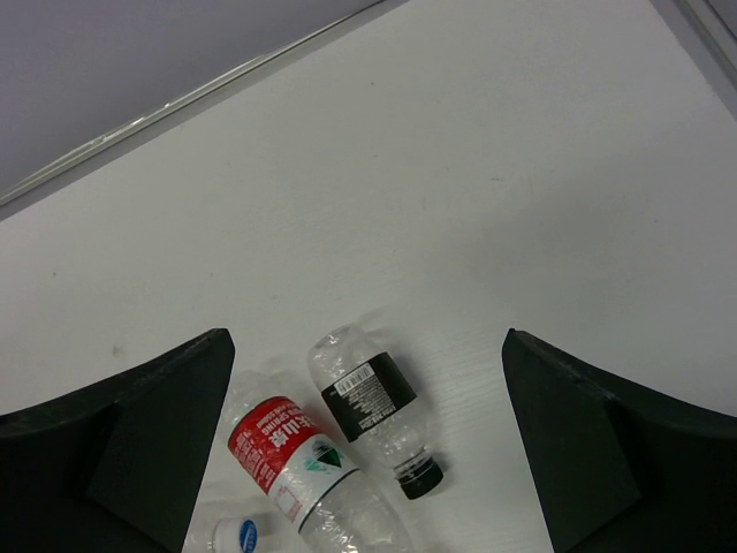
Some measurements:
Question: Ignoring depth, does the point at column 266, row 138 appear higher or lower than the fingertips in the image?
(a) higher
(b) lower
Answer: a

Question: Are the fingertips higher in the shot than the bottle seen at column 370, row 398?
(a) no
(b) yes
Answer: b

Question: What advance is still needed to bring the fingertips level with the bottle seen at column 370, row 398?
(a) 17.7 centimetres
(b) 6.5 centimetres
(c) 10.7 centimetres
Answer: b

